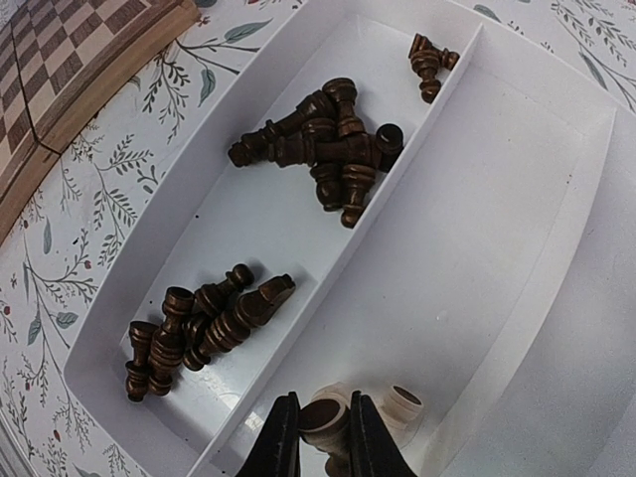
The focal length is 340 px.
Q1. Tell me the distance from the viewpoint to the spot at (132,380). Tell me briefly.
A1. About 14.2 centimetres.

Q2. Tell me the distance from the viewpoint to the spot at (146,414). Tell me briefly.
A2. About 14.6 centimetres.

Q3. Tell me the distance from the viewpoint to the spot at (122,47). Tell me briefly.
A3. About 17.2 centimetres.

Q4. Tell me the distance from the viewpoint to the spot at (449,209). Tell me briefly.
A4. About 14.8 centimetres.

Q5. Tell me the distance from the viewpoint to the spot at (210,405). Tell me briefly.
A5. About 14.8 centimetres.

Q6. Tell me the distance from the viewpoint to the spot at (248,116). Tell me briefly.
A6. About 16.0 centimetres.

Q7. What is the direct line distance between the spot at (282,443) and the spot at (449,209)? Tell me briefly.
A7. Estimated: 12.2 centimetres.

